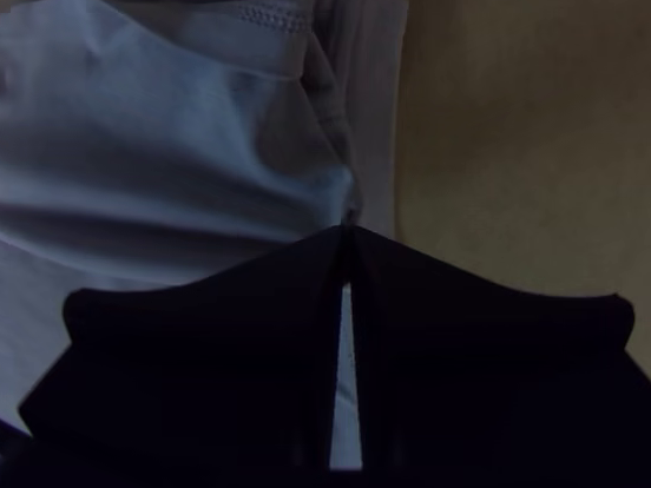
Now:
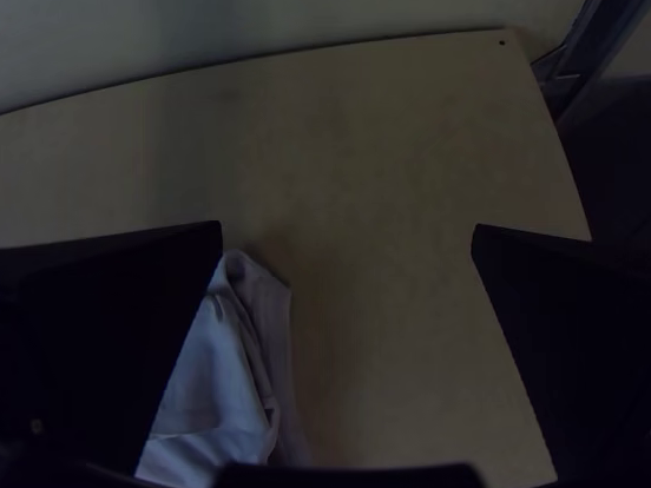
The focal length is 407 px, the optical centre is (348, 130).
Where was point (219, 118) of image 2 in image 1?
out of view
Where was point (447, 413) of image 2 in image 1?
[630, 269]
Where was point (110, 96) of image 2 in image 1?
out of view
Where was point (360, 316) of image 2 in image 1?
[526, 69]
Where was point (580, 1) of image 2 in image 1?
out of view
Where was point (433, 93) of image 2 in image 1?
out of view
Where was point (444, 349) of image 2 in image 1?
[639, 153]
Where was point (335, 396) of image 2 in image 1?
[472, 230]
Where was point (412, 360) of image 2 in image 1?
[599, 165]
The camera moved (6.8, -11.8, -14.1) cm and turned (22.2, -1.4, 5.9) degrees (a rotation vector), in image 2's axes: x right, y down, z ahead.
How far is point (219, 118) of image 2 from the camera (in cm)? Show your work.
Match in image 1: out of view, so can't triangulate
Estimated depth: about 37.8 cm
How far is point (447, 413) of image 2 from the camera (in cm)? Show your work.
Match in image 1: (630, 269)
Lens distortion: too large to triangulate
Estimated depth: about 25.4 cm
